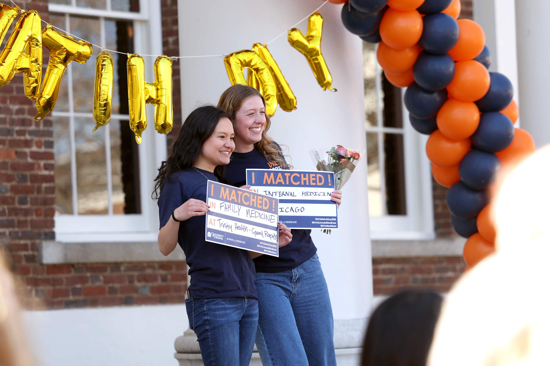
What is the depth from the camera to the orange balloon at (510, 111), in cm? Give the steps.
Edges: (500, 110), (515, 123)
True size across the line of sight: about 11.1 cm
Size in the image = sqrt((515 - 500)^2 + (123 - 110)^2) = 20 px
Focal length: about 1380 px
Distance = focal length * true size / size in the image = 1380 * 11.1 / 20 = 765.9 cm
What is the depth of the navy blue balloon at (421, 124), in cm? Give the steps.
Edges: (410, 123), (437, 126)
True size across the line of sight: about 15.5 cm
Size in the image = sqrt((437 - 410)^2 + (126 - 123)^2) = 27 px
Distance = focal length * true size / size in the image = 1380 * 15.5 / 27 = 792.2 cm
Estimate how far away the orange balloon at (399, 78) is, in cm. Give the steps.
Edges: (385, 77), (413, 75)
True size across the line of sight: about 15.7 cm
Size in the image = sqrt((413 - 385)^2 + (77 - 75)^2) = 28 px
Distance = focal length * true size / size in the image = 1380 * 15.7 / 28 = 773.8 cm
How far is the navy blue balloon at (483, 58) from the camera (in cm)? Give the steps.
Edges: (486, 45), (475, 60)
True size across the line of sight: about 10.9 cm
Size in the image = sqrt((486 - 475)^2 + (60 - 45)^2) = 19 px
Distance = focal length * true size / size in the image = 1380 * 10.9 / 19 = 791.7 cm
